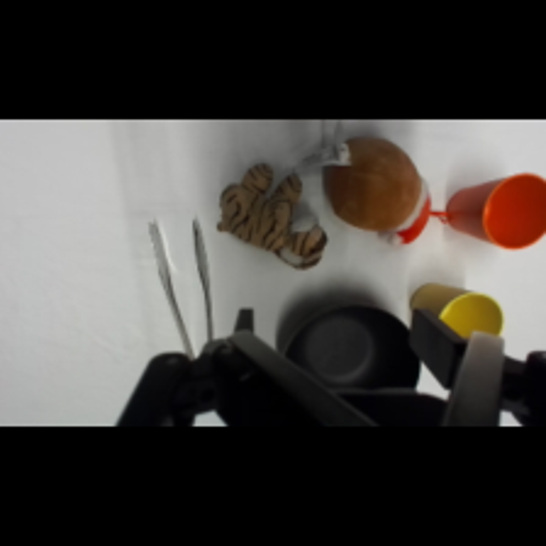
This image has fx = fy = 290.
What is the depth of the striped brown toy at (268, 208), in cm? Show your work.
Real span ≈ 12.3 cm
Edge pixels: (228, 188), (326, 237)
Span in pixels = √((326 - 228)² + (237 - 188)²) = 110 px
Depth = focal length · real span / span in pixels = 290 · 12.3 / 110 = 32.4 cm
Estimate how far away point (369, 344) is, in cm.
42.0
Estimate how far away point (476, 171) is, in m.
0.38
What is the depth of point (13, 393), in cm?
41.9
